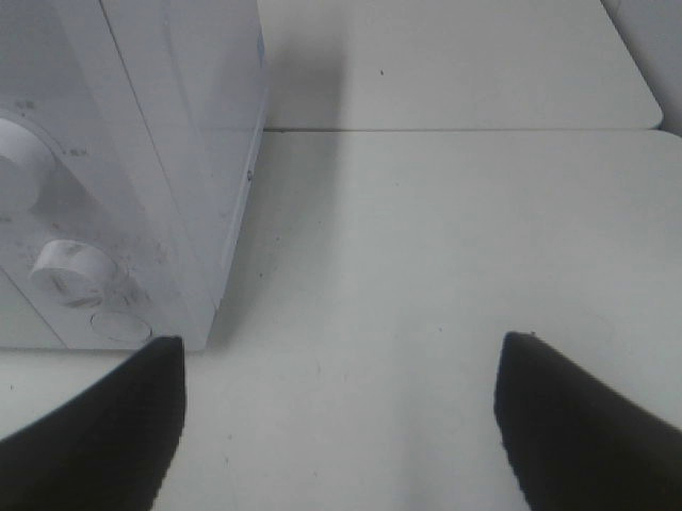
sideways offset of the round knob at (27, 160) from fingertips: 4.8 inches left
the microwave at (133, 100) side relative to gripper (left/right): Left
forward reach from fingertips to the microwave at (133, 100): 5.7 inches
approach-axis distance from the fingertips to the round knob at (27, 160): 4.4 inches
